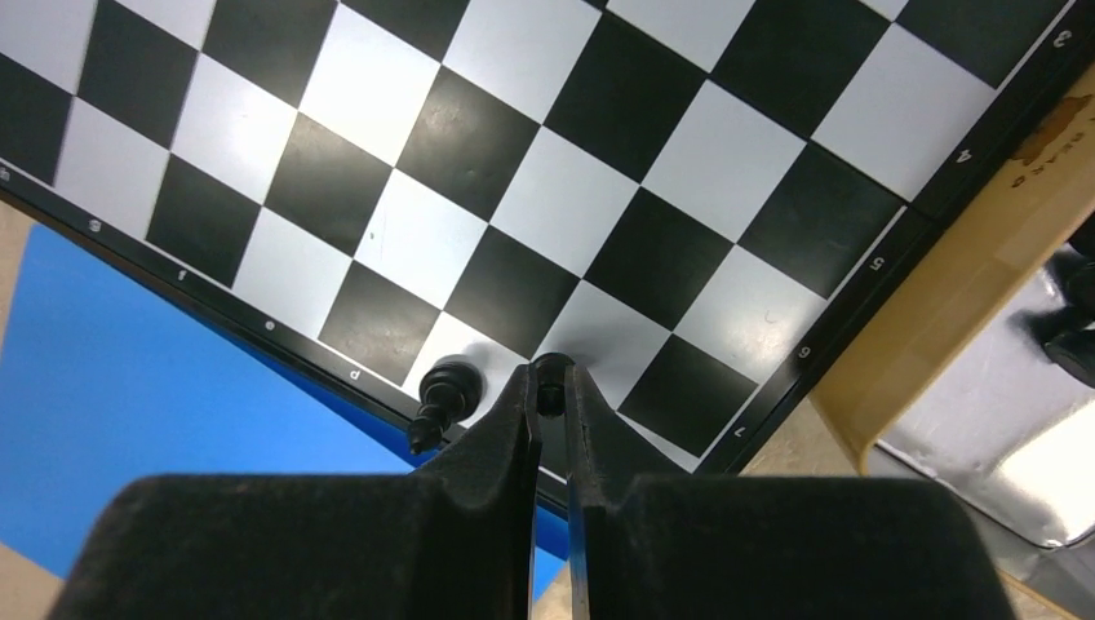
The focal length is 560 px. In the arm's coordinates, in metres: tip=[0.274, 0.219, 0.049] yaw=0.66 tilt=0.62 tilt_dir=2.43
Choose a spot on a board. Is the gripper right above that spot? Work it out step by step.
Board: at (492, 181)
Going straight down, the gripper lands at: (564, 346)
Offset right in the picture: about -0.020 m
Offset up in the picture: about 0.049 m
Picture right, in the arm's axes = (cos(yaw), sin(yaw)) = (cos(0.66), sin(0.66)) = (0.790, 0.613)
Picture up, in the arm's axes = (-sin(yaw), cos(yaw)) = (-0.613, 0.790)
Move = offset right * picture right + offset up * picture up = -0.020 * (0.790, 0.613) + 0.049 * (-0.613, 0.790) = (-0.046, 0.026) m
New position = tip + move = (0.274, 0.219) + (-0.046, 0.026) = (0.228, 0.245) m
Distance to move = sqrt((-0.046)^2 + 0.026^2) = 0.053 m
Lined up (within 0.02 m)? 0.053 >= 0.02, so no
